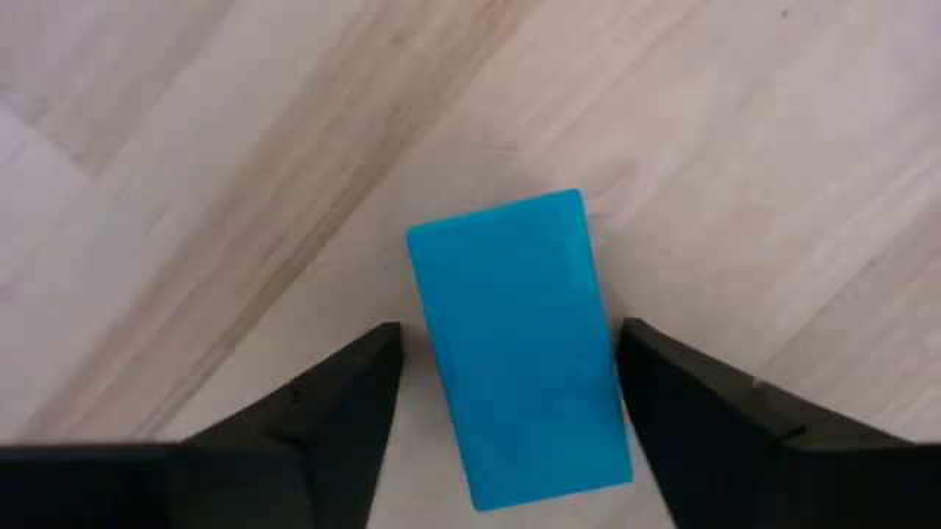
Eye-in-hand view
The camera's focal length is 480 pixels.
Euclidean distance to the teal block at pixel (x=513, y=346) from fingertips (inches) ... 1.0
